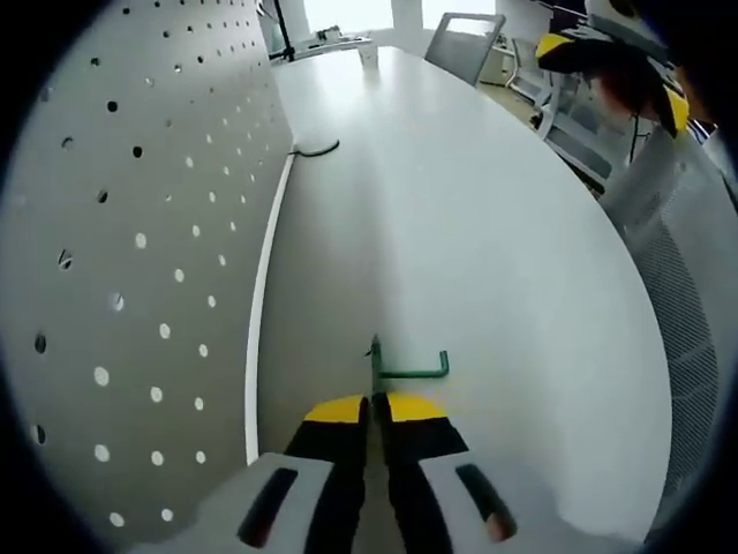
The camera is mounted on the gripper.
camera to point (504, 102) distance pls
Around 220.2 cm.
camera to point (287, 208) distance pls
Around 20.7 cm.
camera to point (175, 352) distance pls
Around 7.4 cm.
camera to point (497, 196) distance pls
Around 19.3 cm.
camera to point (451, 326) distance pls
Around 14.0 cm.
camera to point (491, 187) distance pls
Around 19.9 cm.
